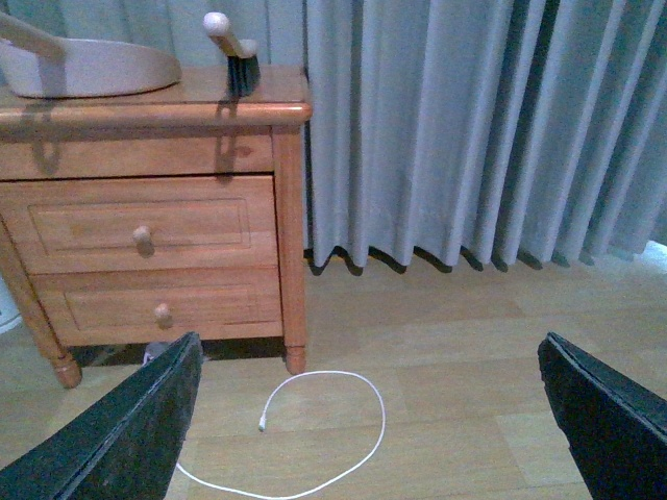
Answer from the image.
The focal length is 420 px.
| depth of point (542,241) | 102.7 centimeters |
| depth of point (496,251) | 109.7 centimeters |
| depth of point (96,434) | 6.7 centimeters |
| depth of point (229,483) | 62.4 centimeters |
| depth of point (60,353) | 70.0 centimeters |
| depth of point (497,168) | 92.6 centimeters |
